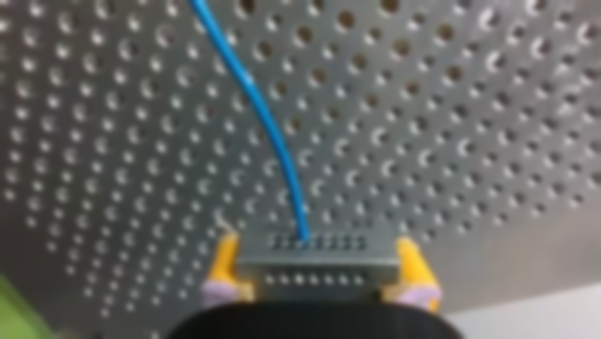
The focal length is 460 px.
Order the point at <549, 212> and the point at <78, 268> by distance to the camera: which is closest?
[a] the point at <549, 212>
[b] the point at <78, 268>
[a] the point at <549, 212>
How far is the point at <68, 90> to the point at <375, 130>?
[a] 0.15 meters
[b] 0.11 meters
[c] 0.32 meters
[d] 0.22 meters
[a] 0.15 meters
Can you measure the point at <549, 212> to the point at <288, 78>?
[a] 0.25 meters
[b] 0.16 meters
[b] 0.16 meters
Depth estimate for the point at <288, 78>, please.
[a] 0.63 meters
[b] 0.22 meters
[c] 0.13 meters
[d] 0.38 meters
[b] 0.22 meters
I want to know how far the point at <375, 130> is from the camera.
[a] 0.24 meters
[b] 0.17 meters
[a] 0.24 meters
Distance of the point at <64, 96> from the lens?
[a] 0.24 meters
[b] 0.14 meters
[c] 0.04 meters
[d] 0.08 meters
[a] 0.24 meters
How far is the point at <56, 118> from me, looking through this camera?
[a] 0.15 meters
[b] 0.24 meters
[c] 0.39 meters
[b] 0.24 meters
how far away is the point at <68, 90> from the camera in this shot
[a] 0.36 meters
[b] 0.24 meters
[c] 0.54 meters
[b] 0.24 meters
